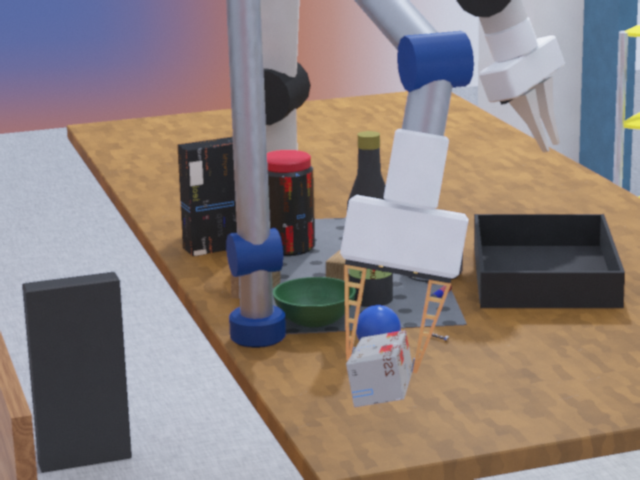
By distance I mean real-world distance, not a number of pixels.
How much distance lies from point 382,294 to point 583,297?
266 millimetres

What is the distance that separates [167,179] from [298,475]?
3.820 feet

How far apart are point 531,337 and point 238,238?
393mm

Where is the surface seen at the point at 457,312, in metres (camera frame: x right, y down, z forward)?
(0.182, 0.096, 2.102)

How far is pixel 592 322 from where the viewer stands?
2062 millimetres

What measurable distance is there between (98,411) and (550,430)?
2.089 m

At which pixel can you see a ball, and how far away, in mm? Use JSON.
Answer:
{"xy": [377, 322], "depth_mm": 1957}

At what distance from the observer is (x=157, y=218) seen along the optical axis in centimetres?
251.5

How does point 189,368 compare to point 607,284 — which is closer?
point 607,284

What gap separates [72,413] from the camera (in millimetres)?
3678

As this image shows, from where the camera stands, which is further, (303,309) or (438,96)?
(303,309)

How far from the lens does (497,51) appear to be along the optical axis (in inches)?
93.95

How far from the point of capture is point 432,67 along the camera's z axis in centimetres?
151.1

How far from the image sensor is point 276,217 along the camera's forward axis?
2.305 m

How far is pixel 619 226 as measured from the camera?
242.7 centimetres

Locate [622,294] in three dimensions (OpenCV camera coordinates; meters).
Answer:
(0.399, 0.072, 2.099)

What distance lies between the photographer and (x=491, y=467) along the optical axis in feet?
5.639

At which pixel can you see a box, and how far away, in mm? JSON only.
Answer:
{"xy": [380, 369], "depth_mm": 1464}

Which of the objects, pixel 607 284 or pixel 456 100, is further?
pixel 456 100
